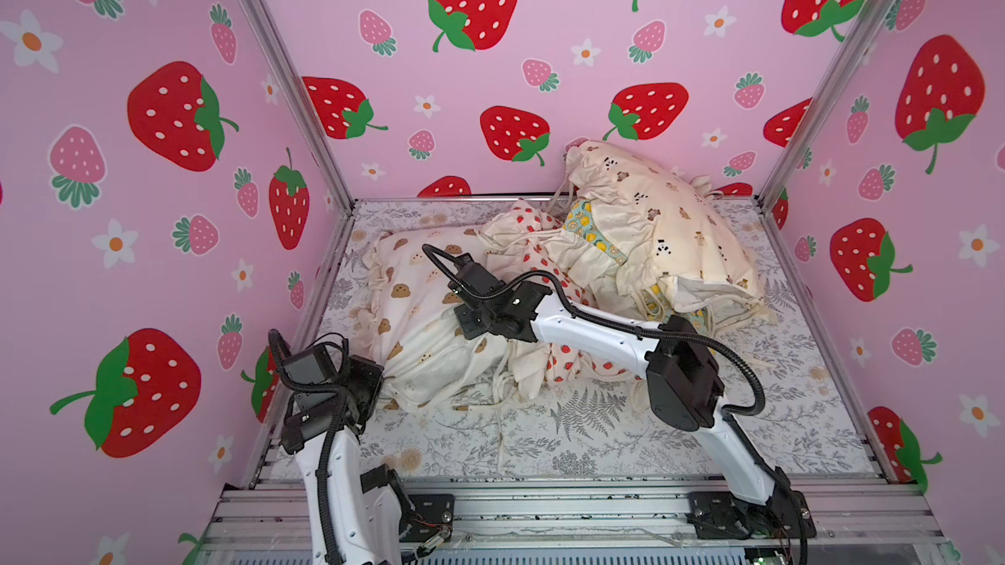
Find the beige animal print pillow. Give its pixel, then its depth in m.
(676, 236), 0.872 m
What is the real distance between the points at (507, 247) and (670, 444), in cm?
50.7
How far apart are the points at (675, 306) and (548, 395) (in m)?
0.310
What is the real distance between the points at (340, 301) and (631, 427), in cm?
70.7
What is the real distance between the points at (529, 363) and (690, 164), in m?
0.732
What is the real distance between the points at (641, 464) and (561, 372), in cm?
22.0
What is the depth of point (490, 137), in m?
1.138
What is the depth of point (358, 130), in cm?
110.2
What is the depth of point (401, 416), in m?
0.871
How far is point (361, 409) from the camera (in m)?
0.691
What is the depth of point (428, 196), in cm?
126.0
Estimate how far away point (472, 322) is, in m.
0.799
